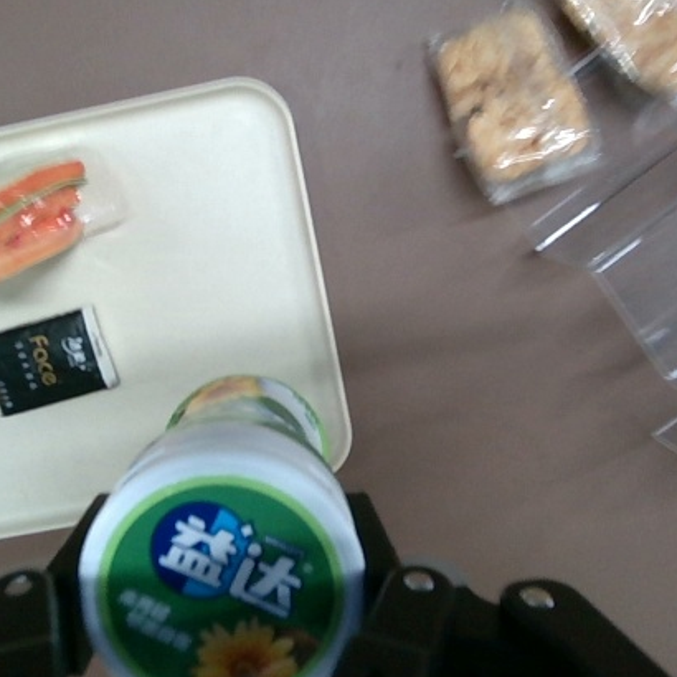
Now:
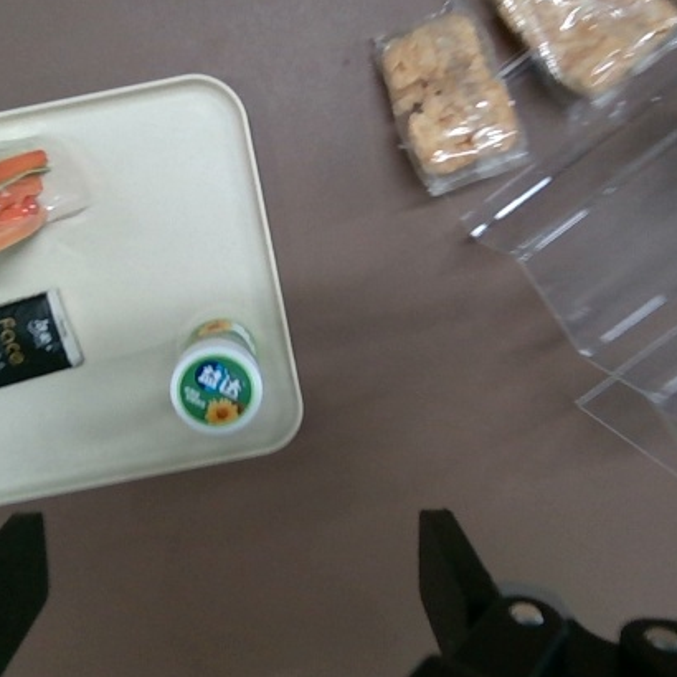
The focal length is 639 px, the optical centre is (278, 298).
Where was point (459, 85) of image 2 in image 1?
[523, 85]
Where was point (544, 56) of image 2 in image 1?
[615, 54]
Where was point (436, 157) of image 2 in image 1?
[498, 163]
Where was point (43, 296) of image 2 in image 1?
[78, 313]
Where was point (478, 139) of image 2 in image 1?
[544, 142]
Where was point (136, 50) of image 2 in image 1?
[177, 56]
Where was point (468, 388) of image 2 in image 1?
[532, 417]
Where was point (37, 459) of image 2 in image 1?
[68, 486]
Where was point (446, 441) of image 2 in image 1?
[508, 475]
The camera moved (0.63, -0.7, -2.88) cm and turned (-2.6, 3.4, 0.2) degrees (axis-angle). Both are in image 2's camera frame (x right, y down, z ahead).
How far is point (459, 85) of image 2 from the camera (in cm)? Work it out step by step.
Same point in image 1: (523, 85)
Lens distortion: small
With the camera's turn undone = (523, 85) rotated by (2.6, -3.4, -0.2) degrees = (483, 56)
Disparity in y = 56 - 85 = -29 px
Pixels from centre = 56 - 298 = -242 px
Depth = (focal length * move down - pixels from centre * move ahead) / disparity = (639 * (-0.7) - (-242) * (-2.88)) / (-29) = (-447.3 - 696.96) / (-29) = -1144.26 / (-29) = 39.5 cm
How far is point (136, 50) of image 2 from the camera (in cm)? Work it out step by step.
Same point in image 1: (177, 56)
Lens distortion: small
With the camera's turn undone = (177, 56) rotated by (2.6, -3.4, -0.2) degrees = (135, 20)
Disparity in y = 20 - 50 = -30 px
Pixels from centre = 20 - 298 = -278 px
Depth = (focal length * move down - pixels from centre * move ahead) / disparity = (639 * (-0.7) - (-278) * (-2.88)) / (-30) = (-447.3 - 800.64) / (-30) = -1247.94 / (-30) = 41.6 cm
